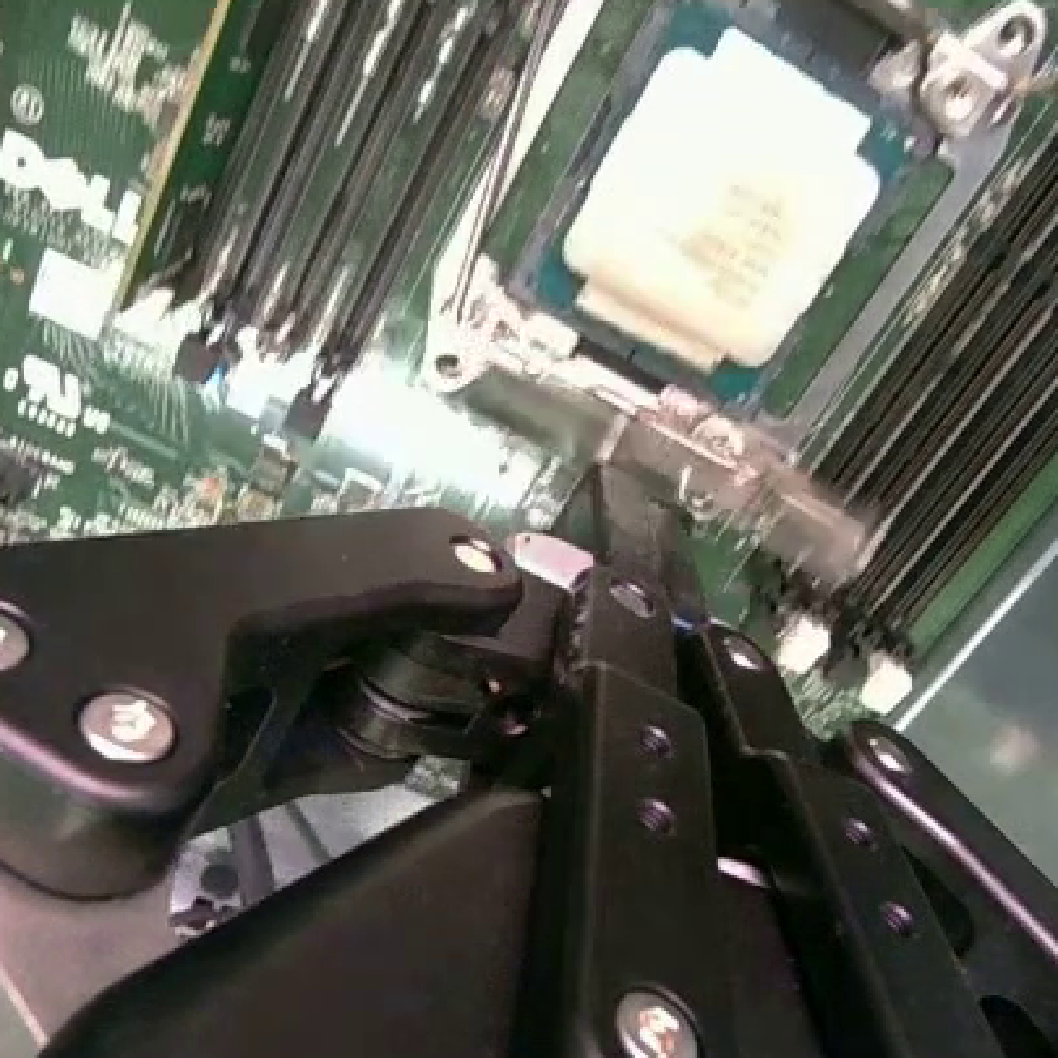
The image puts the cpu @ <722, 199> at a depth of 17.3cm.
To grasp the cpu @ <722, 199>, the gripper must open about 4.4cm.
